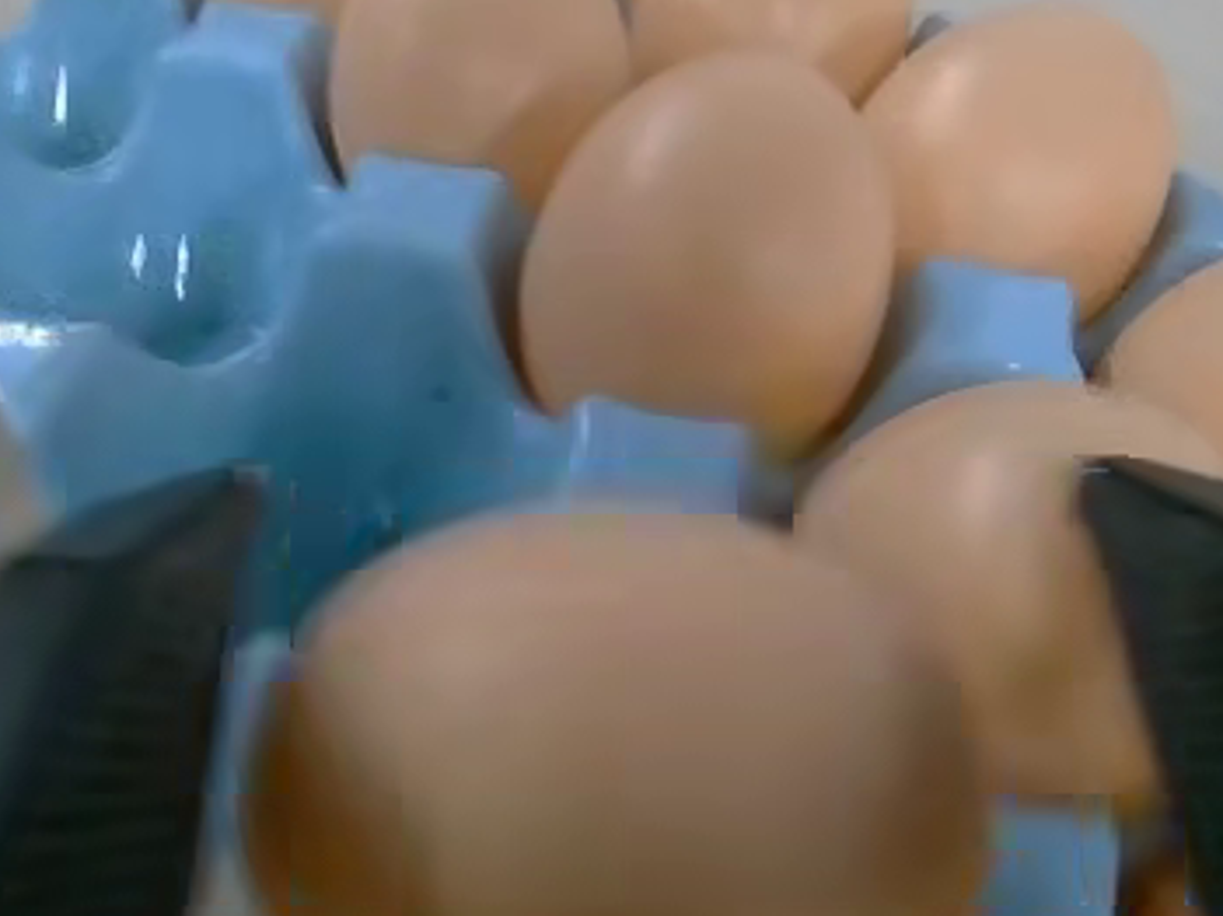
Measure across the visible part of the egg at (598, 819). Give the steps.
Actual size ≈ 4.8 cm
Endpoints: (249, 819), (983, 819)
Size in the image = 983 - 249 = 734 px
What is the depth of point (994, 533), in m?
0.112
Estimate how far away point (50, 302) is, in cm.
17.2
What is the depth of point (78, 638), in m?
0.069
